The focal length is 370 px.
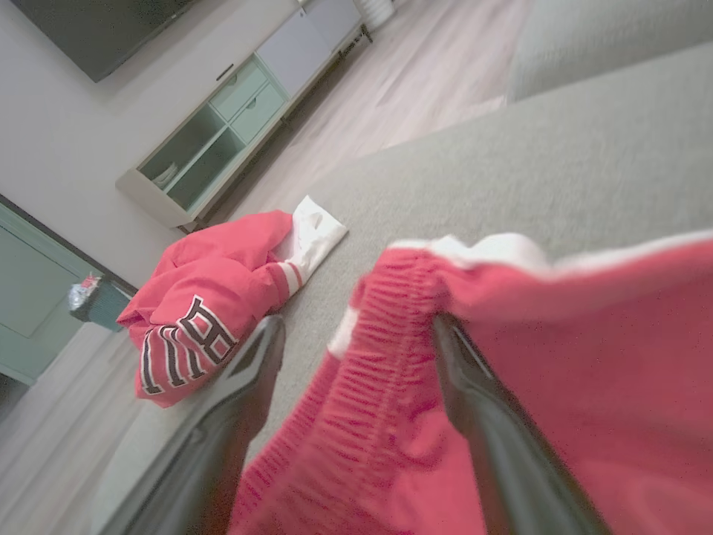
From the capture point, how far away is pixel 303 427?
111 mm

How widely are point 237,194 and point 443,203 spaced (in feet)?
7.484

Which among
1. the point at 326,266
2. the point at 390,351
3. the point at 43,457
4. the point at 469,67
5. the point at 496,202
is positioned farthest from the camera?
the point at 43,457

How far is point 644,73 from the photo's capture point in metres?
0.220

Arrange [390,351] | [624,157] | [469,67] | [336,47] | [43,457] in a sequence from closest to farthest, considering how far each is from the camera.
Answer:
[390,351] → [624,157] → [469,67] → [43,457] → [336,47]

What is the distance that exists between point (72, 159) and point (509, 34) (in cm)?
206.0

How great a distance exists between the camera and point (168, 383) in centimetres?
25.4

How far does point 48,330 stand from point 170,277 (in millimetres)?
2697

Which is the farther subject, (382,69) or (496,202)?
(382,69)

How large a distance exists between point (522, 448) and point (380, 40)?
3093 mm

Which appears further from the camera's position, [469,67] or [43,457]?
[43,457]

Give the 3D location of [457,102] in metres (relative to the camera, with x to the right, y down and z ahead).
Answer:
(0.337, -0.553, 1.271)

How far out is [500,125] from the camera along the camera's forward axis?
11.00 inches

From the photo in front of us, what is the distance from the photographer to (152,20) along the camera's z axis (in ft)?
6.696

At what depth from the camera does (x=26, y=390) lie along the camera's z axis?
2.619 m

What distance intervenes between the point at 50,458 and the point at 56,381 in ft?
2.984

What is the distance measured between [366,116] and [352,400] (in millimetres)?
1833

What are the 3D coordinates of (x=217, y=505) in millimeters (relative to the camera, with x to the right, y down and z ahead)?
(-25, 43, 62)

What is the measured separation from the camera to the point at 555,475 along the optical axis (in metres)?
0.059

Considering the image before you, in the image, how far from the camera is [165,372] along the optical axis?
251mm

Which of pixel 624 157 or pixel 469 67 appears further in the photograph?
pixel 469 67

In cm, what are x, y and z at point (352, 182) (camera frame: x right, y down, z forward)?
(-0.5, -8.7, 38.4)

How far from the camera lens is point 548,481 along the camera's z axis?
0.058 meters
